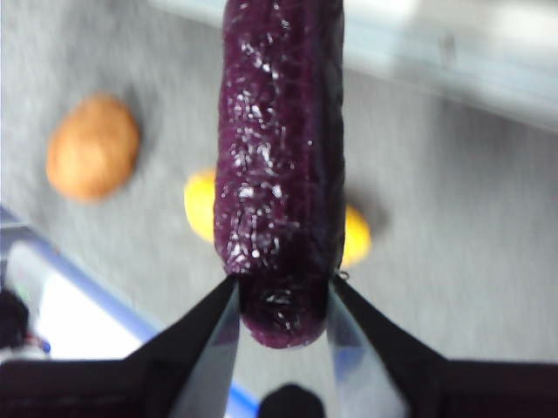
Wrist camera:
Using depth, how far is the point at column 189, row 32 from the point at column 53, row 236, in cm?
26.5cm.

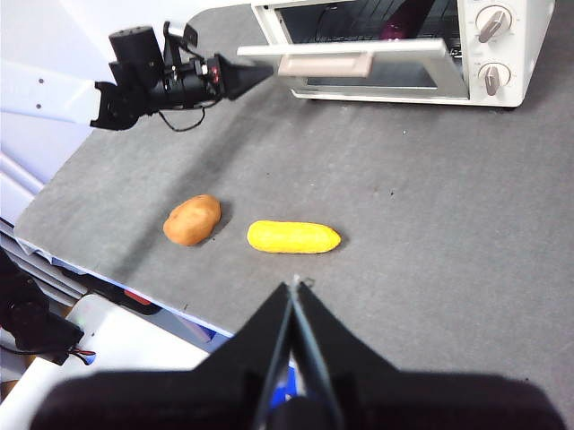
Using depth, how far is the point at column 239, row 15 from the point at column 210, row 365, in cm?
110.4cm.

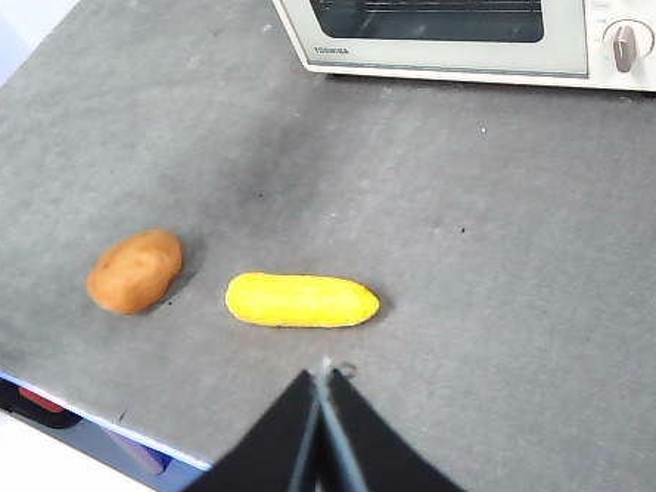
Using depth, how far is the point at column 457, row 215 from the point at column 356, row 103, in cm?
19.7cm.

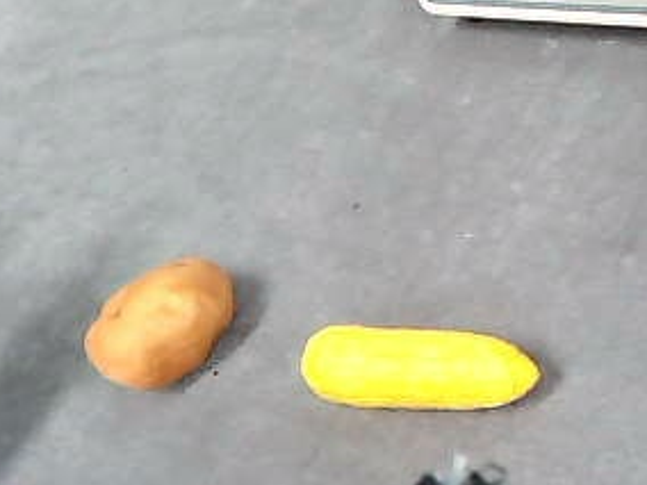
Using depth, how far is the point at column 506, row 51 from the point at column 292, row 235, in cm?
19.4cm.

